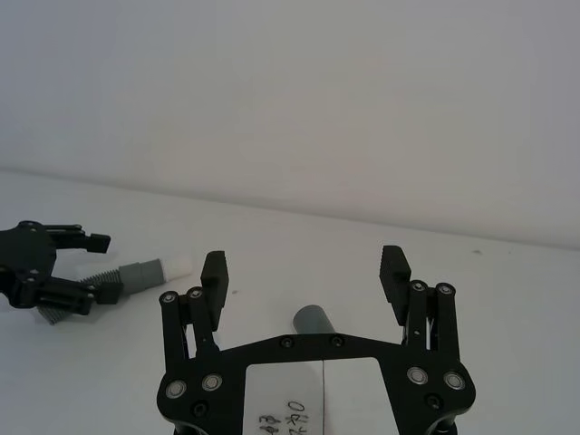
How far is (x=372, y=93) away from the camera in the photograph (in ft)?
1.243

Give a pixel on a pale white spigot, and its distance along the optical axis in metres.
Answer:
[178,266], 0.348 metres

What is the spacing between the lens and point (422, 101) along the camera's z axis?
36.9 centimetres

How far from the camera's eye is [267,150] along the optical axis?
0.454m

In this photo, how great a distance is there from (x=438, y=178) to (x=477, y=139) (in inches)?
2.27

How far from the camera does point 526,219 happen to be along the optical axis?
0.410m

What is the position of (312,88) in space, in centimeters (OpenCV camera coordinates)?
(2.3, -14.3, 39.3)

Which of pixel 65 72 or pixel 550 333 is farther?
pixel 65 72

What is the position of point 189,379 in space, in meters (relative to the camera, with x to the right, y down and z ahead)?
(-0.032, 0.050, 0.110)

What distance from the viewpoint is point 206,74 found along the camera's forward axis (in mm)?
419

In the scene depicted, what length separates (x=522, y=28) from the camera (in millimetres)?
316

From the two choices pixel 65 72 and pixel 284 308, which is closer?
pixel 284 308

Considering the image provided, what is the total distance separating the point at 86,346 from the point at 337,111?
33.1 centimetres

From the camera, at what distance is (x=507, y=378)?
0.271 m

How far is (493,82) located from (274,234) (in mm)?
279

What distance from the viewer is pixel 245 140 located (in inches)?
17.94

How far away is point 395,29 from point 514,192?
22.0 cm

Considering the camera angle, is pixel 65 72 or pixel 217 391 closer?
pixel 217 391
